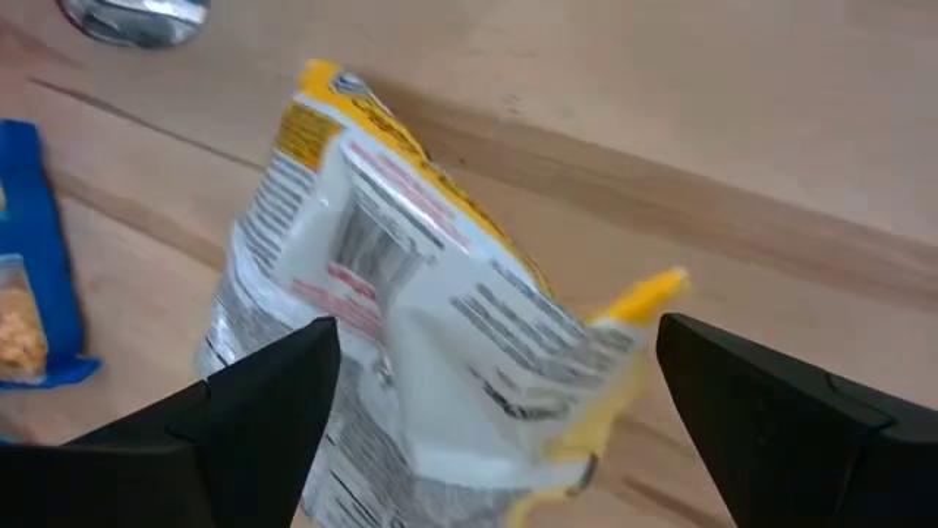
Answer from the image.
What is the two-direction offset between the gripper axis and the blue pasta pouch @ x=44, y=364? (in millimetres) It's 189 mm left and 55 mm down in the gripper's frame.
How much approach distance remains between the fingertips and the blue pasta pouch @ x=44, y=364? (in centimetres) About 7.5 cm, forward only.
